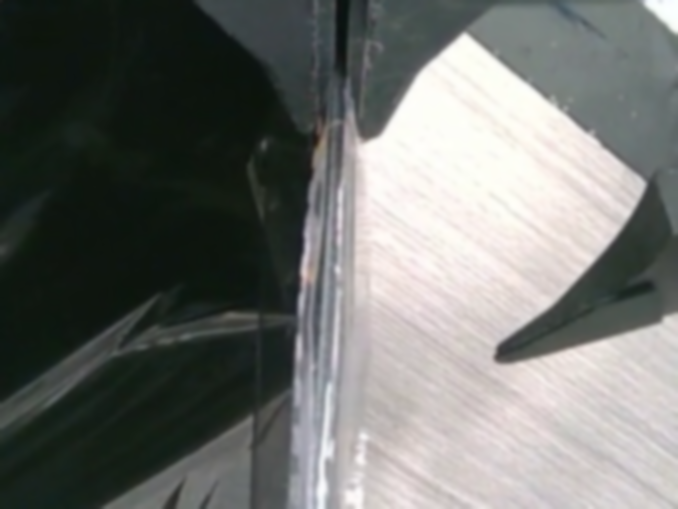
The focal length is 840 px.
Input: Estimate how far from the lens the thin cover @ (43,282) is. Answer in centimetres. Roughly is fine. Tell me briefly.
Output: Its depth is about 36 cm.
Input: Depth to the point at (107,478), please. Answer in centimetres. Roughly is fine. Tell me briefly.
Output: Its depth is about 36 cm.
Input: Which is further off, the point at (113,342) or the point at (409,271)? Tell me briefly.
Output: I think the point at (409,271).
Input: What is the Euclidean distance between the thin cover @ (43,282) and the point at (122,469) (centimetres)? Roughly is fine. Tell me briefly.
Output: About 9 cm apart.
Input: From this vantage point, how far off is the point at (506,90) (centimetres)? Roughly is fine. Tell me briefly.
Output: Roughly 48 cm from the viewpoint.
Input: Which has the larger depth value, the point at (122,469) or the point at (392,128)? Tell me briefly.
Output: Farther: the point at (392,128)
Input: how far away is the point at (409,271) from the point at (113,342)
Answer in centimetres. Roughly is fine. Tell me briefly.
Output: Roughly 16 cm.
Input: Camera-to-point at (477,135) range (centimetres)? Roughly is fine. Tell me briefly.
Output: 47 cm, roughly.
